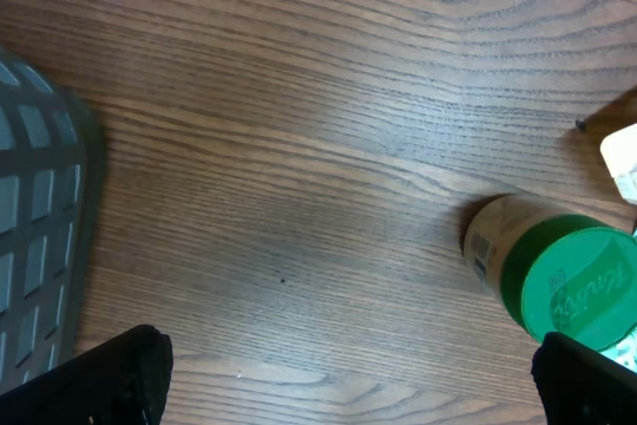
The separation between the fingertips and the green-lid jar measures 130 millimeters.
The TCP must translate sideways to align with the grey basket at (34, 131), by 131 millimeters to the left.
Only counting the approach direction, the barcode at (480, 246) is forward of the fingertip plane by 125 millimeters.
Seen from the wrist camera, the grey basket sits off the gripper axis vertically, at 33 millimeters up.
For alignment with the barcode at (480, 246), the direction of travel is right.
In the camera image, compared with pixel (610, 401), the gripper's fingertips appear higher.
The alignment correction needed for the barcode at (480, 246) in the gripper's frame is 78 millimeters to the right and 45 millimeters down.
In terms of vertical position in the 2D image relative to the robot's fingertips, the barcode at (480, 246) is further up.
